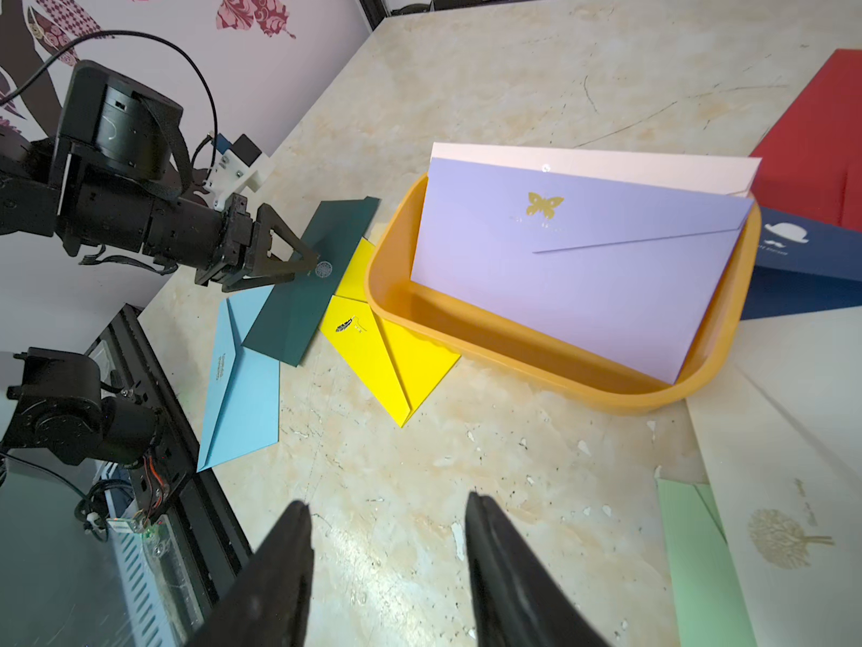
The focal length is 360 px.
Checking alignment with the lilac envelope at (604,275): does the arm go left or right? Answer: Easy: right.
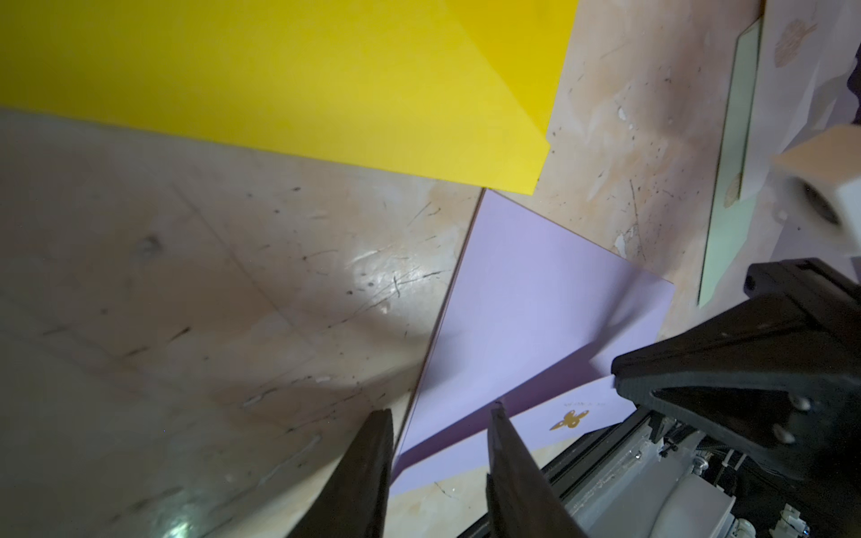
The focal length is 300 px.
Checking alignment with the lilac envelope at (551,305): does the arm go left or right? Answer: Easy: right.
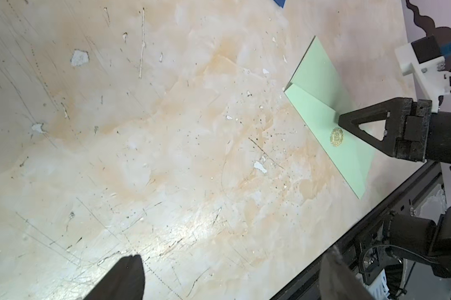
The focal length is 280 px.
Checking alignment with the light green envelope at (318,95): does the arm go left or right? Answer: Easy: right.
